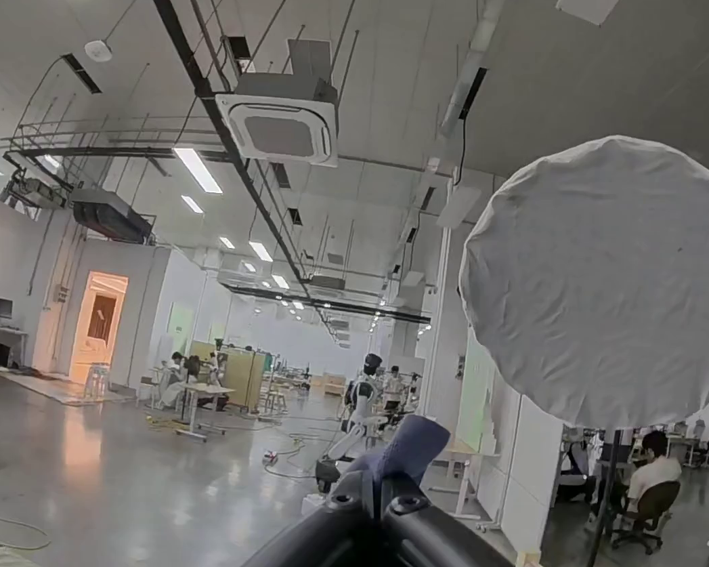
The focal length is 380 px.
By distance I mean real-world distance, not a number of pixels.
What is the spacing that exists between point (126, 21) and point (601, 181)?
19.615 ft

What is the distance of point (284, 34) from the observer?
14.120 ft

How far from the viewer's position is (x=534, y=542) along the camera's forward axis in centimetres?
208.1

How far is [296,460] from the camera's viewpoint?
469.5 cm

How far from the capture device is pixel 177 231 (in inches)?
299.56

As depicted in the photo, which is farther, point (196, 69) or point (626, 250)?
point (196, 69)

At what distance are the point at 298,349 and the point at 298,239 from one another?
8.116 ft

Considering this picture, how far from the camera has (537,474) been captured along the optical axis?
2.39m

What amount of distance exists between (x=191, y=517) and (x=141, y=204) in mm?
6459

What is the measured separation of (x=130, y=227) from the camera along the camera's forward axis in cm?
652.4

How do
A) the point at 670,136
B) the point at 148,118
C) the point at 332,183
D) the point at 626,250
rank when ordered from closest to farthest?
the point at 626,250, the point at 670,136, the point at 148,118, the point at 332,183

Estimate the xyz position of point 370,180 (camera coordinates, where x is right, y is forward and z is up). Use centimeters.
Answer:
(29.9, 726.8, 199.1)

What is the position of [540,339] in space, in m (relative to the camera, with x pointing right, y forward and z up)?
(0.504, 0.958, -0.146)

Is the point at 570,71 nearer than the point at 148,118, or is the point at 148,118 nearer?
the point at 570,71

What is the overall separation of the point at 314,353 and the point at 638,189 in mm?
7140

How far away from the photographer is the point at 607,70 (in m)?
3.61

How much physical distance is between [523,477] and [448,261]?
410.6 cm

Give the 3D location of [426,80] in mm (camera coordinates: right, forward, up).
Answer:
(925, 4690, 2755)

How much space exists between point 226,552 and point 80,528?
1.00 m

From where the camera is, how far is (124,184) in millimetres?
6637

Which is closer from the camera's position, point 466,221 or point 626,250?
point 626,250

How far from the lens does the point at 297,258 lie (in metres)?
8.29

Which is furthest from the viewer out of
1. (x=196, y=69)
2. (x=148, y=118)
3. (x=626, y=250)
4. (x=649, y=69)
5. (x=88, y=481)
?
(x=148, y=118)
